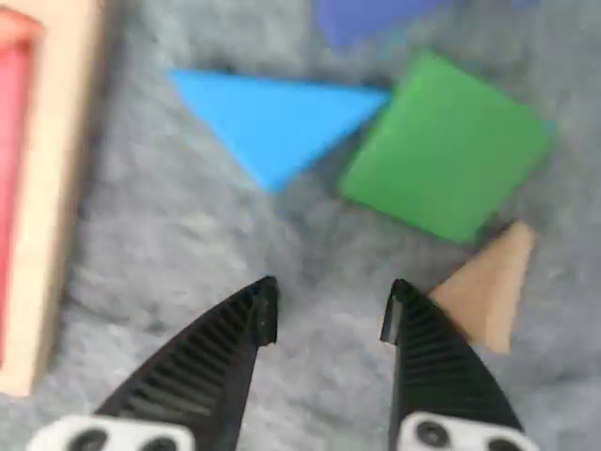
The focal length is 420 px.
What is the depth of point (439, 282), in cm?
12.1
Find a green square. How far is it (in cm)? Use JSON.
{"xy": [446, 150], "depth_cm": 9.6}
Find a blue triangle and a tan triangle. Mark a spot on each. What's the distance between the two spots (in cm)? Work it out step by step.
Blue triangle: at (281, 117), depth ~ 9.1 cm
Tan triangle: at (485, 287), depth ~ 10.3 cm
Gap across the image ~ 6.2 cm
Depth gap = 10.3 - 9.1 = 1.2 cm
Total distance = sqrt(gap across the image**2 + depth gap**2) = sqrt(6.2**2 + 1.2**2) = 6.3 cm
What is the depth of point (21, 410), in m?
0.15
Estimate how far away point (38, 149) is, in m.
0.10
